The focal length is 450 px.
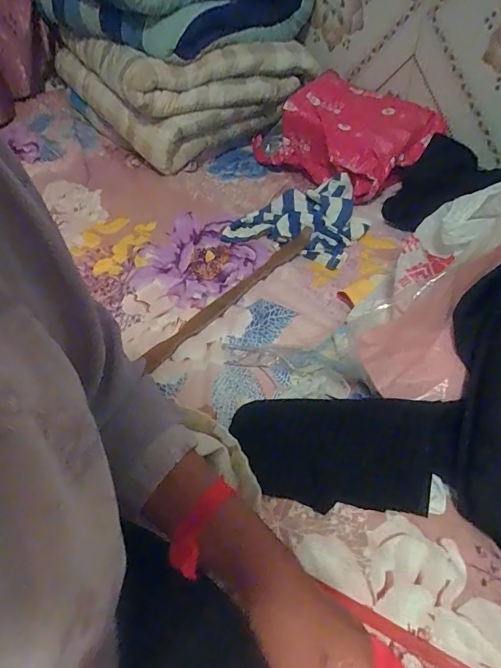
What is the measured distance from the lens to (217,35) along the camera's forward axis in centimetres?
102.4

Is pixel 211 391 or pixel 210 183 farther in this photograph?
pixel 210 183

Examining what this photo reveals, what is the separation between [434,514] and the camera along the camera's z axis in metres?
0.464

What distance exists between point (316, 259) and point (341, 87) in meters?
0.544

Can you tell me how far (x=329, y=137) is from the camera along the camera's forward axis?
3.069 ft

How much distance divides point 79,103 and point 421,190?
39.67 inches

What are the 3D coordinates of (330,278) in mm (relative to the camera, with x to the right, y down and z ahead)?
(135, -93, 761)

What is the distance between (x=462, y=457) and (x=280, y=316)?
33.2 centimetres

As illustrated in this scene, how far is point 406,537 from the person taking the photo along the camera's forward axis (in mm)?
453

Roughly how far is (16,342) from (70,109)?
1.424 m

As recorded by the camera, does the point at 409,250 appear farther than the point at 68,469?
Yes

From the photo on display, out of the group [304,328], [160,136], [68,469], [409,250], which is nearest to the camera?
[68,469]

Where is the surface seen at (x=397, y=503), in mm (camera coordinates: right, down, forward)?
(156, 179, 476)

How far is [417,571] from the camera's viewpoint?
1.407 ft

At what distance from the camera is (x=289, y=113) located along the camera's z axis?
0.995 m

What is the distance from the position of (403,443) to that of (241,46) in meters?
1.007

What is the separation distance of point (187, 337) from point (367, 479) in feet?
1.110

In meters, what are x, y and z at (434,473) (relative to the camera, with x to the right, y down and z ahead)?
(0.197, 0.149, 0.481)

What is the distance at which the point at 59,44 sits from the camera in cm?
127.3

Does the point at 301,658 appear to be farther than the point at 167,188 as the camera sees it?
No

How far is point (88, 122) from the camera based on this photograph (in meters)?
1.314

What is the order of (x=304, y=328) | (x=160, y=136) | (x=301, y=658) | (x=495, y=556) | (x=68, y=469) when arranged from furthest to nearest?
(x=160, y=136) > (x=304, y=328) > (x=495, y=556) > (x=301, y=658) > (x=68, y=469)

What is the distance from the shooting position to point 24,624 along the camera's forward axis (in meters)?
0.158
